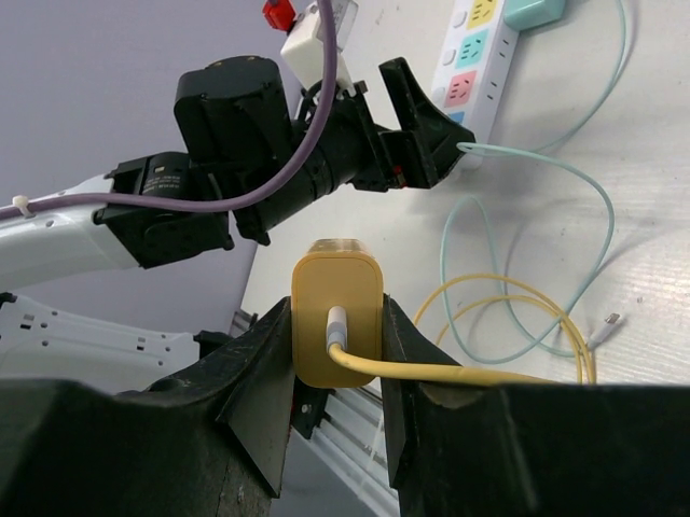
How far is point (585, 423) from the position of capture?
0.032 m

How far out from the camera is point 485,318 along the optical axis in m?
0.358

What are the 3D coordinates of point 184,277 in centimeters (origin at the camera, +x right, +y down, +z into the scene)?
(-31.8, 4.0, 79.6)

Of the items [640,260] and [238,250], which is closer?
[640,260]

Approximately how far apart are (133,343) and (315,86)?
33.1cm

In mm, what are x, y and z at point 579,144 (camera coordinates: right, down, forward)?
(176, -87, 327)

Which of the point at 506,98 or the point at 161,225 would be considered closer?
the point at 161,225

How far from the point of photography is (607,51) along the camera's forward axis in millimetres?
328

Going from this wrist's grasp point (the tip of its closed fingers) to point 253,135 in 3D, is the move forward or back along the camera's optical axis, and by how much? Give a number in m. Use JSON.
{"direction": "forward", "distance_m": 0.119}

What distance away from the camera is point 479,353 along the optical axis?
13.95 inches

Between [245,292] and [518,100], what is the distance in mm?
628

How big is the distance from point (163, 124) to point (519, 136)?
634 millimetres

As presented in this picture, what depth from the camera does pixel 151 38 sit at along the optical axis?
2.418 feet

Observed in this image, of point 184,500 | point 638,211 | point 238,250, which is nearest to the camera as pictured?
point 184,500

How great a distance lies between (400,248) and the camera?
478 mm

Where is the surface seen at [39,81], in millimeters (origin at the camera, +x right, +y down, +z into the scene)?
(-493, -275, 656)

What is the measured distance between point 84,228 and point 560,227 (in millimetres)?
347

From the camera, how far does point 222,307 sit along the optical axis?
33.02 inches

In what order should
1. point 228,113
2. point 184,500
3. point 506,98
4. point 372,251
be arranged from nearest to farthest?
point 184,500 < point 228,113 < point 506,98 < point 372,251

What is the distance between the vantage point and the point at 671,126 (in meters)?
0.276

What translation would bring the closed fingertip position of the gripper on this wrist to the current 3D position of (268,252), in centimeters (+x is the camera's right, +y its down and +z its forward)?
(-15.5, -2.5, 65.3)

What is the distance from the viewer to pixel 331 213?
636 millimetres

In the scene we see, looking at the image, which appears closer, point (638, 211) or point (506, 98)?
point (638, 211)

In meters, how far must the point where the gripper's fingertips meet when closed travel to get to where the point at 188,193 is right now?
0.193

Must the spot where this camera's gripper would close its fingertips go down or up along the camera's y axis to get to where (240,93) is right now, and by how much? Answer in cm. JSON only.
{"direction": "up", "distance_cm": 11.5}

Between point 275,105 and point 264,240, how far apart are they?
0.369 feet

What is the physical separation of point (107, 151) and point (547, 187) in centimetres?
69.6
